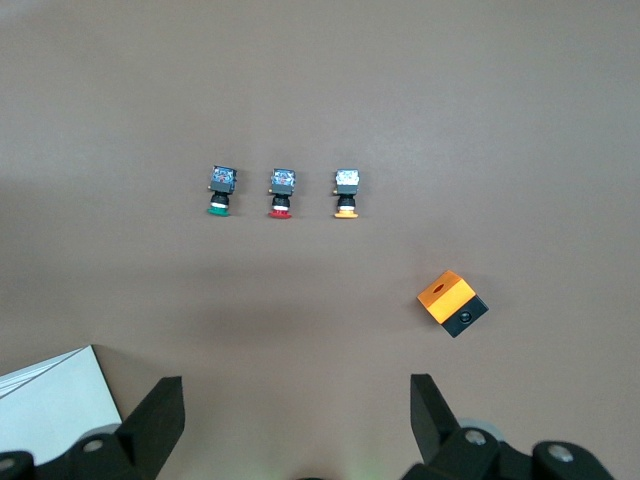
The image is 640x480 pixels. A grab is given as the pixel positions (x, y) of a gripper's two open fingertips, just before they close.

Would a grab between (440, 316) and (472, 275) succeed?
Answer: No

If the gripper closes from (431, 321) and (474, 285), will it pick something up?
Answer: Yes

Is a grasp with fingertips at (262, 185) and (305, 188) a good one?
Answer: Yes

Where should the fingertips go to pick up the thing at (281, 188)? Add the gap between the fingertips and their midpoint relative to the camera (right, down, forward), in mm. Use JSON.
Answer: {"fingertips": [[266, 191], [298, 195]], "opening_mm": 54, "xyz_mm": [-66, -80, 647]}

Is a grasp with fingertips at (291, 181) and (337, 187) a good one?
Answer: No

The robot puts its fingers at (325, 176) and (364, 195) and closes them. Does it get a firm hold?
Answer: Yes

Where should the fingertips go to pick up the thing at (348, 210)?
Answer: [[328, 193], [362, 193]]

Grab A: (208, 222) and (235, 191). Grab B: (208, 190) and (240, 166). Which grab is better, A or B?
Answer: B

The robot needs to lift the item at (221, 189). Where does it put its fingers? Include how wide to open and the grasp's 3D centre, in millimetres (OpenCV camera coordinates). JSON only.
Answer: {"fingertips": [[207, 186], [239, 195]], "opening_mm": 56, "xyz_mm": [-166, -84, 649]}

